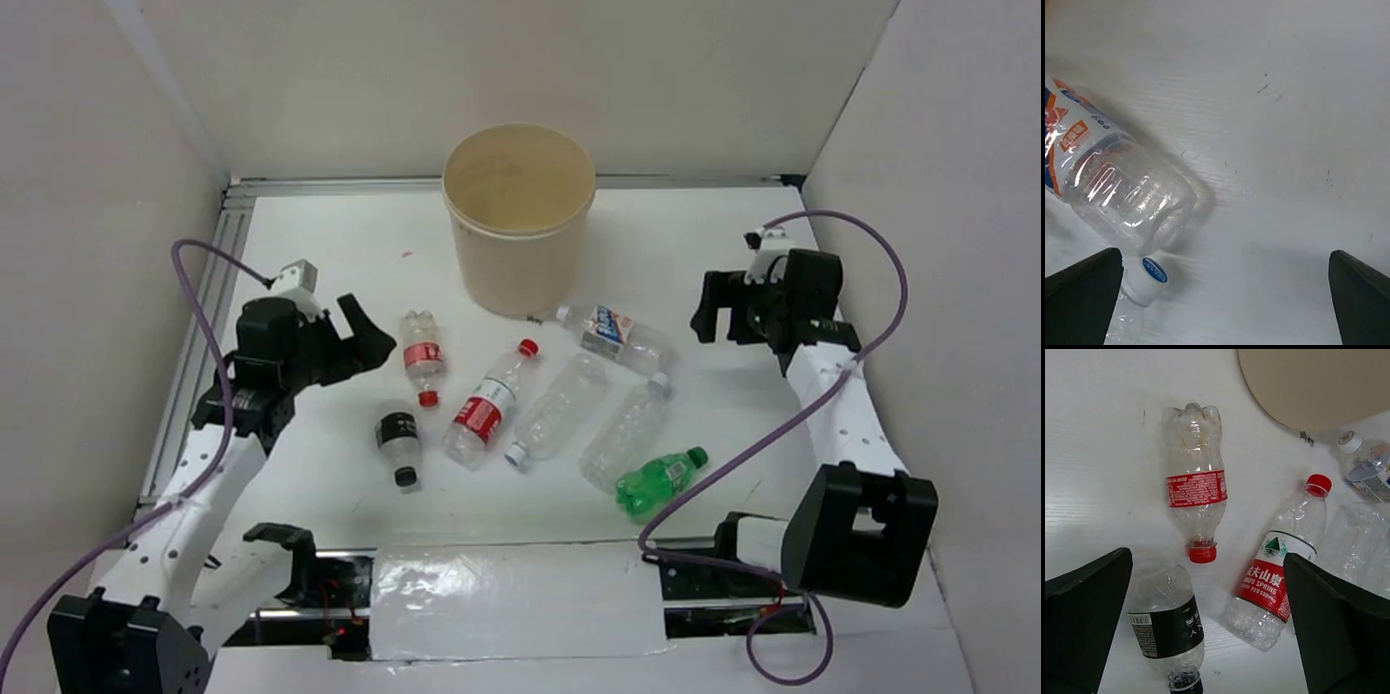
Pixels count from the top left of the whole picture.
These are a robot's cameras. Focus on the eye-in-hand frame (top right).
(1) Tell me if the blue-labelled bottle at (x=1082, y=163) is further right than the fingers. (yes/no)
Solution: no
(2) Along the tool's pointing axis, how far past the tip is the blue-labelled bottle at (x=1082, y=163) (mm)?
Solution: About 95 mm along the axis.
